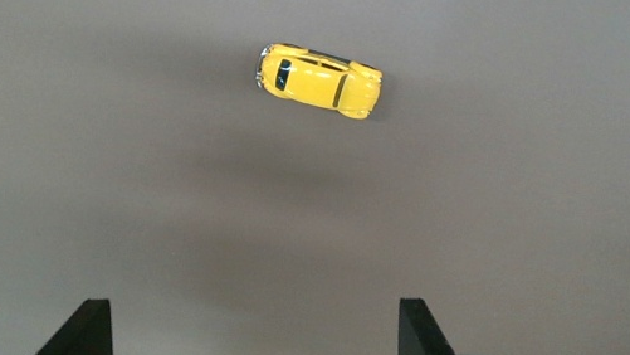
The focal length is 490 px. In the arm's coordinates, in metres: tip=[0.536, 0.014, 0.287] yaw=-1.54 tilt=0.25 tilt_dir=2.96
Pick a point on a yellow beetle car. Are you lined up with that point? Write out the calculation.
Yellow beetle car: pixel (297, 73)
Where the gripper would land: (291, 95)
Error right in the picture ~ 0.006 m
Error up in the picture ~ 0.019 m
Picture right, in the arm's axes = (cos(yaw), sin(yaw)) = (cos(-1.54), sin(-1.54)) = (0.031, -1.000)
Picture up, in the arm's axes = (-sin(yaw), cos(yaw)) = (1.000, 0.031)
Move = error right * picture right + error up * picture up = 0.006 * (0.031, -1.000) + 0.019 * (1.000, 0.031) = (0.019, -0.005) m
Target = tip + move = (0.536, 0.014) + (0.019, -0.005) = (0.555, 0.009) m
Length of the move = sqrt(0.019**2 + (-0.005)**2) = 0.01965 m
Lined up (within 0.02 m)? 0.01965 < 0.02, so yes
